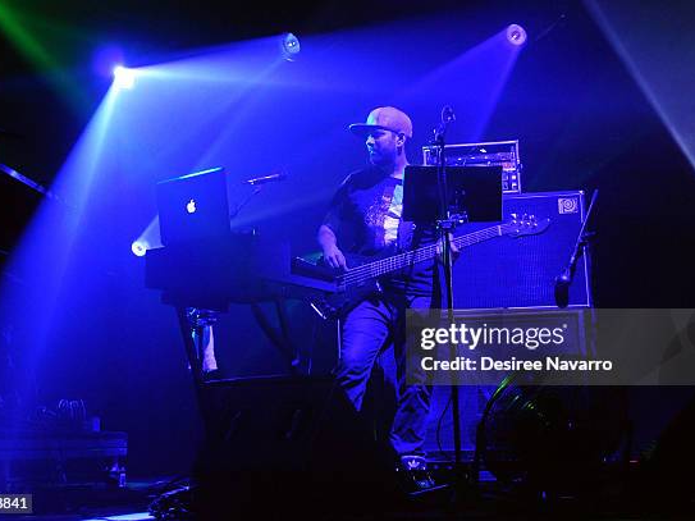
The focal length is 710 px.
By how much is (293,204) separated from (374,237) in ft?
6.37

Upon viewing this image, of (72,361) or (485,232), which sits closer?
(485,232)

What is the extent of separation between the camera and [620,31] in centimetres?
541

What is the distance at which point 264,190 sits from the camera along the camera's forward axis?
19.6 ft

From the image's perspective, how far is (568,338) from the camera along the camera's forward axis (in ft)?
14.4

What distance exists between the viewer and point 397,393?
412cm

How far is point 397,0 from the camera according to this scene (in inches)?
222

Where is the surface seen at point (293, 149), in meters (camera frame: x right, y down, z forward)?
(-0.47, -0.97, 6.20)

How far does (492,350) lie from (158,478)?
2876 mm

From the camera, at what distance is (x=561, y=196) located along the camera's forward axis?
4.63 m

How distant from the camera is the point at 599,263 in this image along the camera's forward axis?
5483 mm

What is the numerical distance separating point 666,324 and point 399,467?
3182 millimetres

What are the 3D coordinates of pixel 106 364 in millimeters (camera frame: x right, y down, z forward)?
(-1954, 842, 5760)

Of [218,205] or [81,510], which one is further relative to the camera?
[81,510]

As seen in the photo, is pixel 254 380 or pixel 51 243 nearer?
pixel 254 380

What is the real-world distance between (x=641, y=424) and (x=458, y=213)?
8.79 ft

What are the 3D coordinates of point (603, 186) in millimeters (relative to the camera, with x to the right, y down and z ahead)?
(2004, -581, 5621)

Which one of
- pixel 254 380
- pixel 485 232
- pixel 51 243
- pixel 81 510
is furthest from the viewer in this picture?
pixel 51 243

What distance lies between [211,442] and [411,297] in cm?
161

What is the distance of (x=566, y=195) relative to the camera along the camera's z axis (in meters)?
4.62

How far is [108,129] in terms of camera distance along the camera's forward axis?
6.33 m

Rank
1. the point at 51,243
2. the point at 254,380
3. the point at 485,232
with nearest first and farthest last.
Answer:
the point at 254,380
the point at 485,232
the point at 51,243

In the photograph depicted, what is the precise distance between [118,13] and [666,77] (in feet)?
13.9
